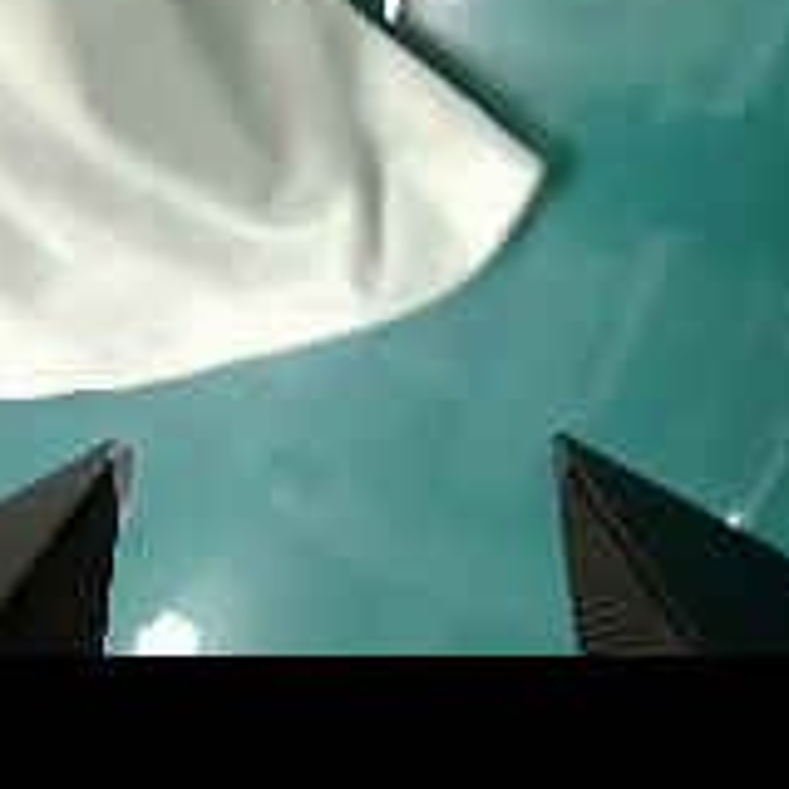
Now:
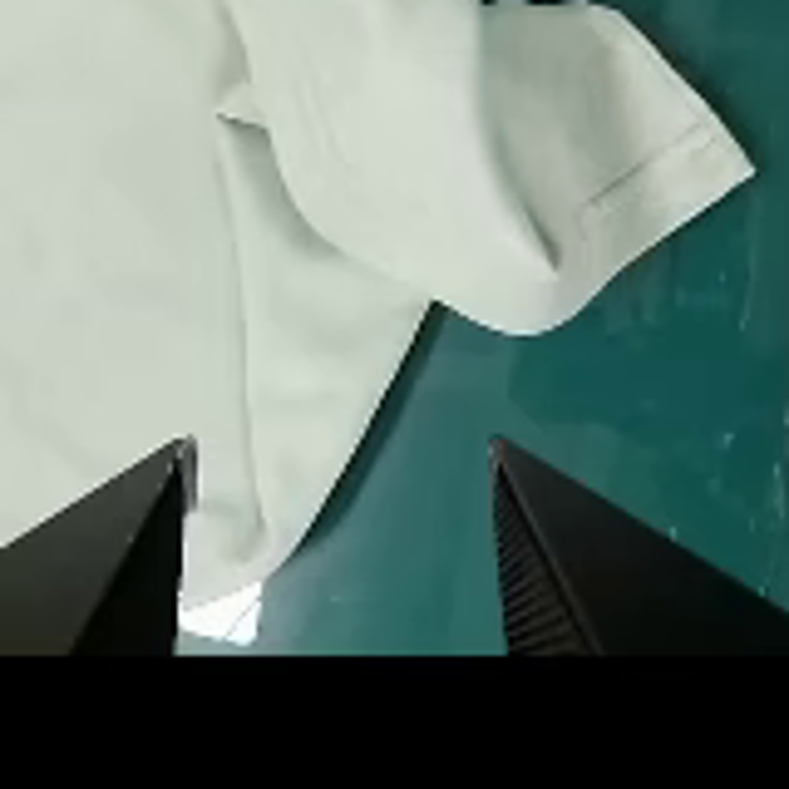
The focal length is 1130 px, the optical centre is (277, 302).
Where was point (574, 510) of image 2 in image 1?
on the gripper
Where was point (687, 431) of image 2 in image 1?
out of view
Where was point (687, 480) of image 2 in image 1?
out of view
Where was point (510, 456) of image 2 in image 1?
on the gripper
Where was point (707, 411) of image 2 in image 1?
out of view
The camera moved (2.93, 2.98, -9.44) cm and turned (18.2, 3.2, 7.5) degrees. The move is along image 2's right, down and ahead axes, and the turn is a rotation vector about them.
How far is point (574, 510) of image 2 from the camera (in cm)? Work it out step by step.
In image 1: it moves with the camera, so can't triangulate
Depth by eye ≈ 13.5 cm
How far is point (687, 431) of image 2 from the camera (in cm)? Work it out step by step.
In image 1: out of view, so can't triangulate
Depth by eye ≈ 32.6 cm
